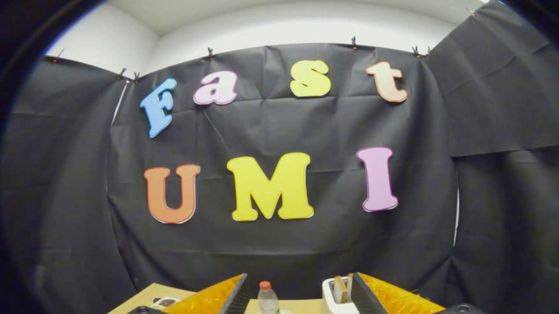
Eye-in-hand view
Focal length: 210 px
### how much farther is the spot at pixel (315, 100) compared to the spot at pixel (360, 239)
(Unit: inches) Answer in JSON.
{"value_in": 7.1}

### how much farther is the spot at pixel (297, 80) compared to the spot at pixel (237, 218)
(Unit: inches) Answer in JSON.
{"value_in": 5.2}

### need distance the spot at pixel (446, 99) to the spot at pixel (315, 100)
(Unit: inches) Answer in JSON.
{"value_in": 27.5}

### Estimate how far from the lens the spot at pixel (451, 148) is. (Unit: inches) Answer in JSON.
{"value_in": 29.8}

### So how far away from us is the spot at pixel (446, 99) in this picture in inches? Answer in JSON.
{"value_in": 30.0}

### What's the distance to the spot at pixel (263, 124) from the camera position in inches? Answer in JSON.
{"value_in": 36.3}

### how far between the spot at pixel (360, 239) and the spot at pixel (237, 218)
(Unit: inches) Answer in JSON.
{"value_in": 21.0}

